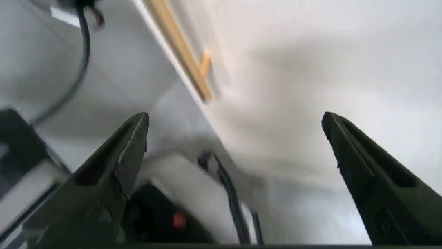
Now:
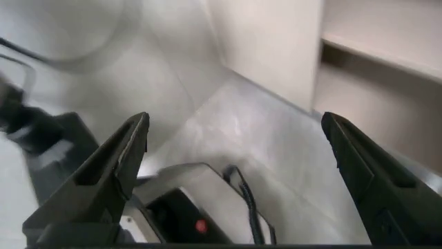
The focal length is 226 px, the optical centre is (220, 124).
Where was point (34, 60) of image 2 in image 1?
out of view
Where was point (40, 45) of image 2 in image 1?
out of view
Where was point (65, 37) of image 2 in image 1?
out of view
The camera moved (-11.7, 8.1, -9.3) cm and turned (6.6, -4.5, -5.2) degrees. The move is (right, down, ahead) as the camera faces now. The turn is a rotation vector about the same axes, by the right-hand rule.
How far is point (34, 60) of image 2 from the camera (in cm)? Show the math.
Match in image 1: out of view, so can't triangulate
Estimated depth ≈ 53.2 cm
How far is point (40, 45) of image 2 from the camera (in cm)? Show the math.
Match in image 1: out of view, so can't triangulate
Estimated depth ≈ 52.4 cm
